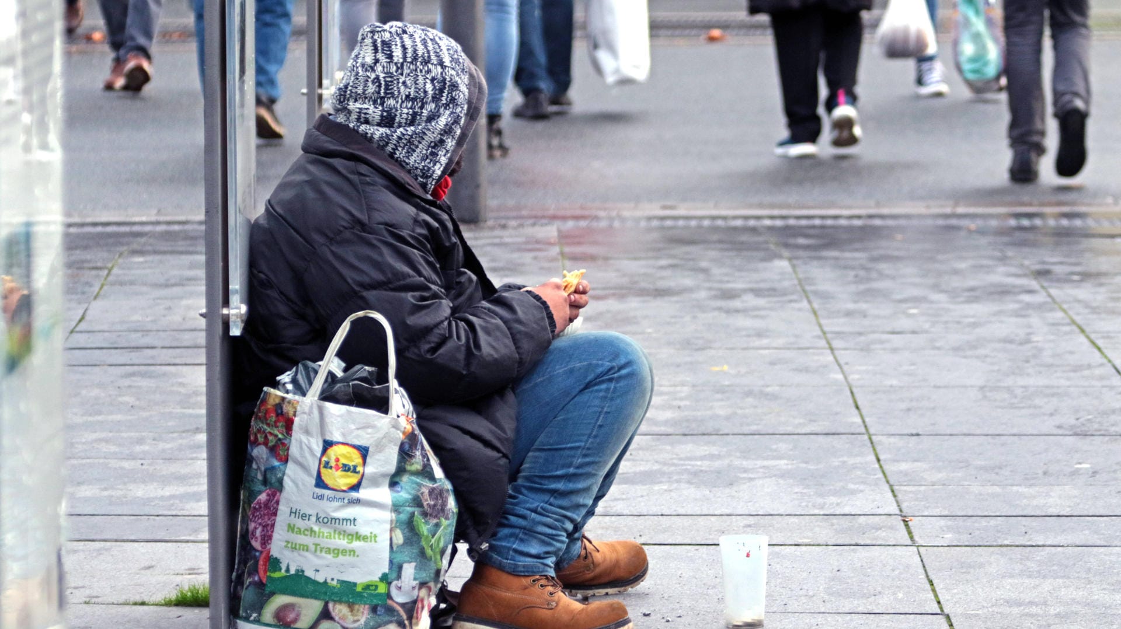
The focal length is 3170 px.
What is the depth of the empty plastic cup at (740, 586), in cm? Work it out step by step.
Opposite edges: (743, 534), (743, 627)
True span: about 16.9 cm
Span in the image = 627 - 534 = 93 px
Depth = focal length * true span / span in the image = 3170 * 16.9 / 93 = 576.1 cm
